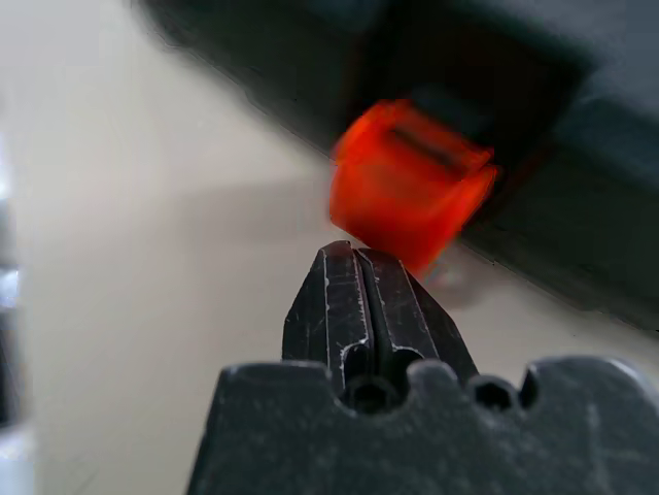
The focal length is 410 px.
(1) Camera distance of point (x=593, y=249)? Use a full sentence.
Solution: The camera's distance to point (x=593, y=249) comes out to 8.4 centimetres.
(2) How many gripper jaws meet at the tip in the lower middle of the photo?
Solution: Two jaws
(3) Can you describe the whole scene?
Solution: A dark, scuffed gripper reaches up from the bottom of the photo with its jaws closed. Just beyond its tip is a blurry, bright orange-red piece set against a dark object that fills the upper right. The surface behind them is pale and plain, with some blurred bright and dark shapes along the left edge.
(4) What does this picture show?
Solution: It shows a dark gripper with its jaws closed near a blurry orange-red part on a dark object, over a pale surface.
